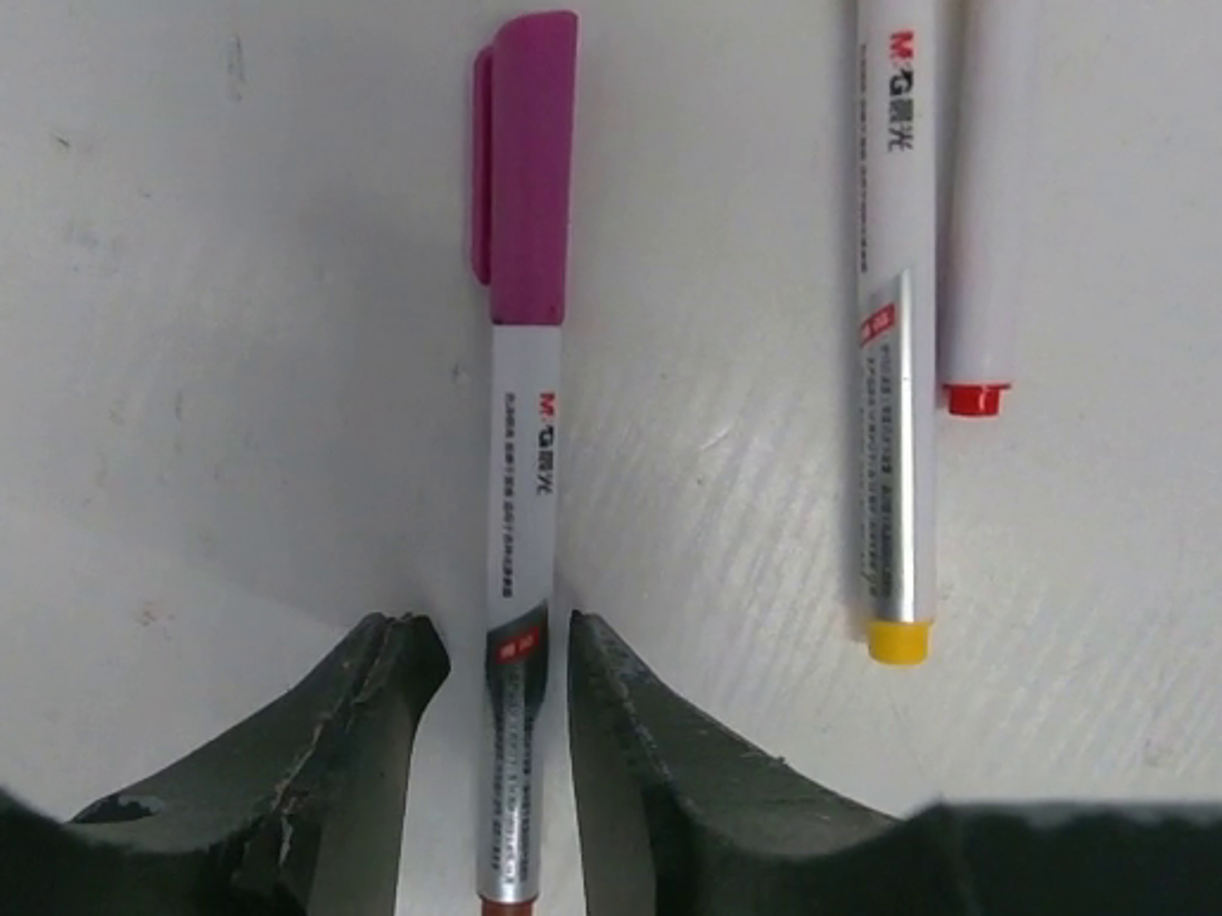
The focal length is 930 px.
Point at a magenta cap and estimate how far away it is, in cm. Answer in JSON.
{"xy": [525, 72], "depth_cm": 12.8}
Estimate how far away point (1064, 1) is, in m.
0.13
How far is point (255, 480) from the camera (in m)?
0.15
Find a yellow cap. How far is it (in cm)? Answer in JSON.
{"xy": [900, 644], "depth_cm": 14.1}
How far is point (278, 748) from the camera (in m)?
0.09
